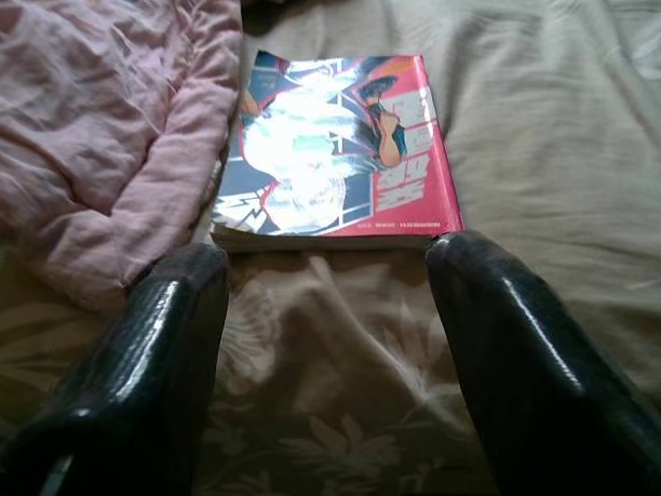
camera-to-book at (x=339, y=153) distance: 299 mm
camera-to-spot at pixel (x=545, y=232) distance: 261 mm
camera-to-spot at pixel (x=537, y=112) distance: 328 mm
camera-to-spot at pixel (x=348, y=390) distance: 236 mm
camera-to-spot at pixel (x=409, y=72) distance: 362 mm
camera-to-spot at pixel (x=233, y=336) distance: 241 mm
